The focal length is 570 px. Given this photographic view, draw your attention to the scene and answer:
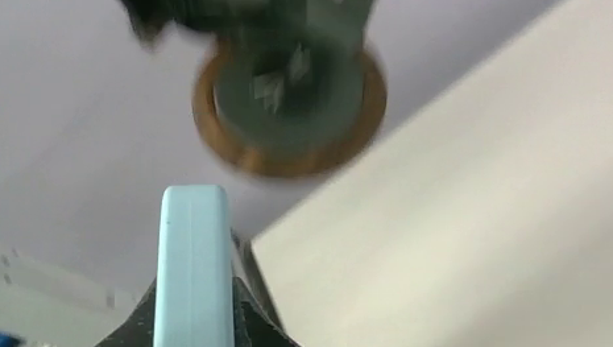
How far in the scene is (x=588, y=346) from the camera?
45.0 cm

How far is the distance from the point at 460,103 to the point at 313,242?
24.2 cm

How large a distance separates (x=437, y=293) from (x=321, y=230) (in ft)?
0.642

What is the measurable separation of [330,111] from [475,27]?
589mm

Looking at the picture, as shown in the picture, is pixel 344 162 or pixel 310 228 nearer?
pixel 344 162

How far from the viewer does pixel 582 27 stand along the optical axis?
70.6cm

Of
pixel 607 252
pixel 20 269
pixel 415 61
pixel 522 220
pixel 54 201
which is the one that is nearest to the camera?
pixel 20 269

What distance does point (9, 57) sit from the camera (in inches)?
24.57

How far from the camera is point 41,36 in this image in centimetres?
62.6

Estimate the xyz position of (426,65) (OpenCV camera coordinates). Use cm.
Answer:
(15.3, -14.0, 80.3)

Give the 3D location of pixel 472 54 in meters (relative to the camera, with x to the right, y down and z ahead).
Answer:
(0.214, -0.154, 0.817)

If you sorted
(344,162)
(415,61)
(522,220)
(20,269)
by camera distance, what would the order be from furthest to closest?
(415,61) → (522,220) → (20,269) → (344,162)

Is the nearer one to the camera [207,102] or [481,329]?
[207,102]

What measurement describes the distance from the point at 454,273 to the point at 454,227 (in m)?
0.057

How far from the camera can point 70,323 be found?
0.417 m

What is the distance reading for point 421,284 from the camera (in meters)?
0.572

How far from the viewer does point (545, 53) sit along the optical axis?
711mm

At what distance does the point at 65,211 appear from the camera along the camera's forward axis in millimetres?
728

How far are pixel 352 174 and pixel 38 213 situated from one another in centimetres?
41.9

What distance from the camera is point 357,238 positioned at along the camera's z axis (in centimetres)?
66.8

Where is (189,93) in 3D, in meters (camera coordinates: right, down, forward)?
(-0.149, -0.101, 0.715)

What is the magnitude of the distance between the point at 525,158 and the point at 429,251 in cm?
13.2

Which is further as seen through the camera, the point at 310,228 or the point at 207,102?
the point at 310,228
